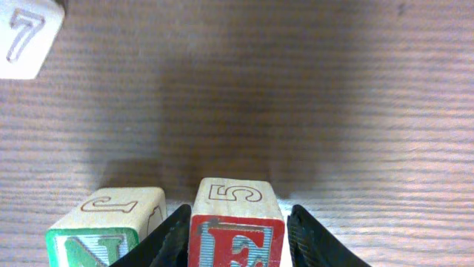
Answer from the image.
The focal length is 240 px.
How far are the tips of the gripper jaws from the cube @ <238, 222>?
Answer: 21 millimeters.
